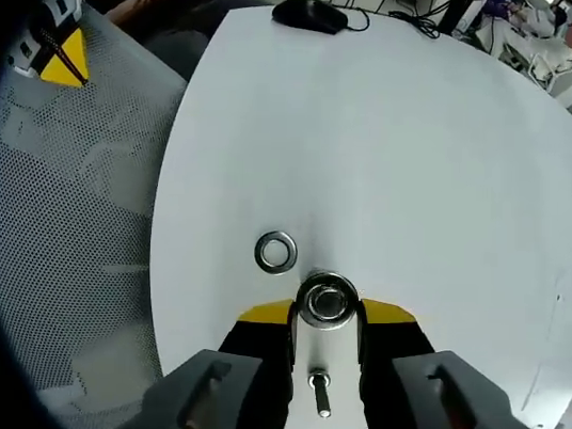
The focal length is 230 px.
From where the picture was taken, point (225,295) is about 18.8 centimetres away.
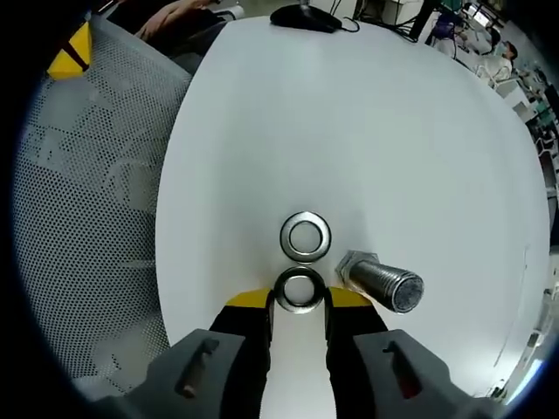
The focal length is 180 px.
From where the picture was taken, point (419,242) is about 13.1 centimetres away.
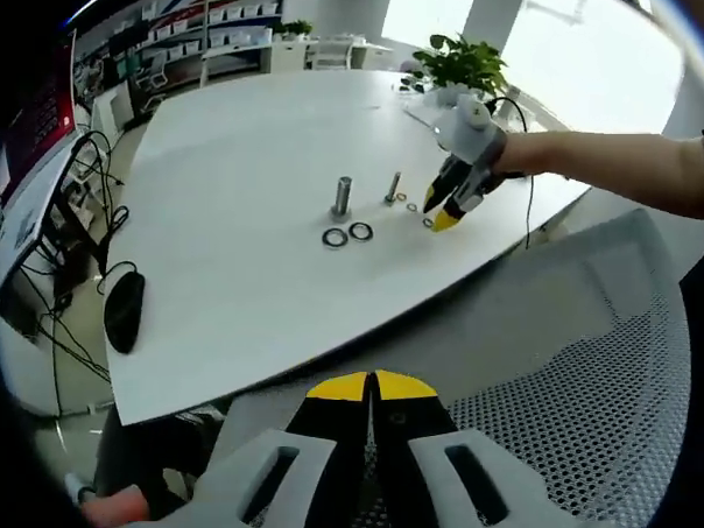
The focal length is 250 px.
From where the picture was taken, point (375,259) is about 32.7 centimetres away.
